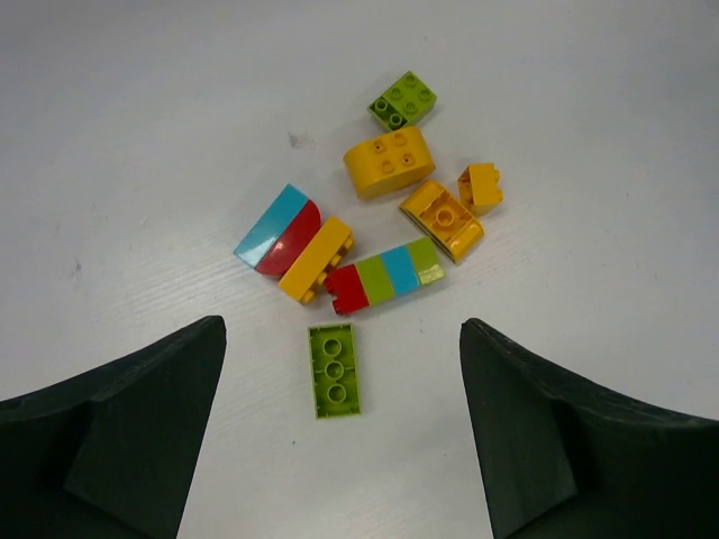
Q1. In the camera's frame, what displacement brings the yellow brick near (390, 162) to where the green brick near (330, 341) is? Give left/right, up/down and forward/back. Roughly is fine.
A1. Left: 4cm, then down: 13cm, then forward: 0cm.

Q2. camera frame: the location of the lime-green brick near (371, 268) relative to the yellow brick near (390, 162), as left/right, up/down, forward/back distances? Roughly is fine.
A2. Left: 1cm, then down: 7cm, then back: 0cm.

